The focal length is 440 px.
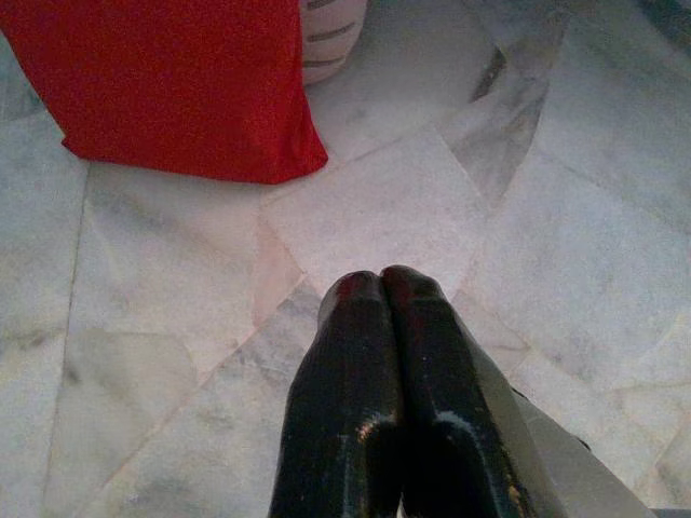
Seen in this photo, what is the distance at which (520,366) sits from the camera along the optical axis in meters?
0.65

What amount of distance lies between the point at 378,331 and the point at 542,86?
0.77 meters

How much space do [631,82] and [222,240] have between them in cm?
71.5

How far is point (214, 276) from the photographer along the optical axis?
2.149ft

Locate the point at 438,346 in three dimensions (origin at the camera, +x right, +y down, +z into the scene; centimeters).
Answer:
(1.3, 1.3, 6.4)

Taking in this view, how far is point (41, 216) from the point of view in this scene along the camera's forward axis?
2.164 feet

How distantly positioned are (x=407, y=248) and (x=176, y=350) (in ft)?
1.24

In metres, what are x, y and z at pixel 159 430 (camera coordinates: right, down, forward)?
(-0.278, 0.251, 0.632)

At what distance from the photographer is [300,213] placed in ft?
2.19

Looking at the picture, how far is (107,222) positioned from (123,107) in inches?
8.06

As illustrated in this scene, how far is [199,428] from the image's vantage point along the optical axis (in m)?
0.63

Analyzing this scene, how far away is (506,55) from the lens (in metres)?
0.71

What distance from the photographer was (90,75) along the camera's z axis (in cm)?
49.7

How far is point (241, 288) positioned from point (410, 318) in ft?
2.00

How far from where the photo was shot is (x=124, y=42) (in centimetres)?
45.7

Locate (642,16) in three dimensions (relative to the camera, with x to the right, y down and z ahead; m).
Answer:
(0.508, -0.419, 0.751)

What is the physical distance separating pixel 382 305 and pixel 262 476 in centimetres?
64.7

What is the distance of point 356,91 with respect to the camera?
2.266ft
